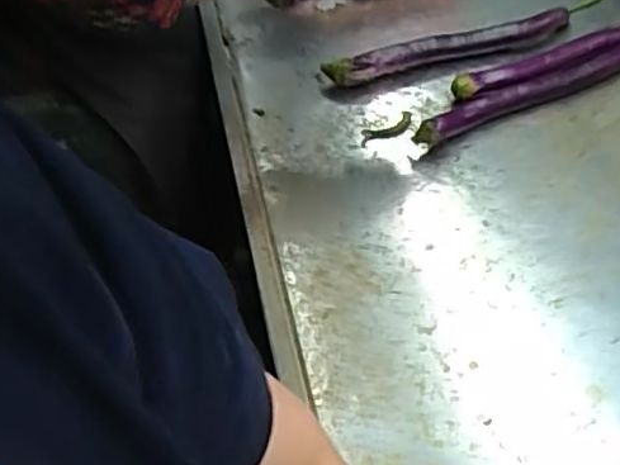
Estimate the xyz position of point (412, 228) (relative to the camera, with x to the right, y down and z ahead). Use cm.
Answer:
(10.7, -0.4, 77.4)

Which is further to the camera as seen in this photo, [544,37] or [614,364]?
[544,37]

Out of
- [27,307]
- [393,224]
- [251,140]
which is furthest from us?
[251,140]

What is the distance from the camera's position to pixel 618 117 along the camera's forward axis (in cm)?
86.2

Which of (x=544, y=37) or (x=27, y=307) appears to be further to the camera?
(x=544, y=37)

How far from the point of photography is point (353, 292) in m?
0.726

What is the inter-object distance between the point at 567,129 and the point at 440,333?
328mm

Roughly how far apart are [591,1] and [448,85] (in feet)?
0.942

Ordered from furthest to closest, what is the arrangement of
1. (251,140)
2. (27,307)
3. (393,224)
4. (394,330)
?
(251,140)
(393,224)
(394,330)
(27,307)

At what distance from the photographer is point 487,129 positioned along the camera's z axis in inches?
33.98

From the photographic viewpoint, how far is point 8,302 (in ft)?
0.684

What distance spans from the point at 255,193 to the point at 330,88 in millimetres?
202

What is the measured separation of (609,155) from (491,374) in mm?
323

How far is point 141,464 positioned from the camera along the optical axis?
8.79 inches

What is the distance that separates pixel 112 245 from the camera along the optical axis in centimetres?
24.8

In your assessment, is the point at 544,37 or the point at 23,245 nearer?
the point at 23,245

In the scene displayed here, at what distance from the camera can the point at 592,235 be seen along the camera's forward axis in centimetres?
74.6

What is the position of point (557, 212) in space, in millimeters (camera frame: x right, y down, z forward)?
(260, -22, 773)

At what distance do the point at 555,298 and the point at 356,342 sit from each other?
0.193m

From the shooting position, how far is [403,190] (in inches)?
32.78

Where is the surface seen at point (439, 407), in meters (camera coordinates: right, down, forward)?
(0.110, 0.148, 0.628)

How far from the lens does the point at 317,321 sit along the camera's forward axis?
27.65 inches

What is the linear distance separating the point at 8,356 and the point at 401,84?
799mm
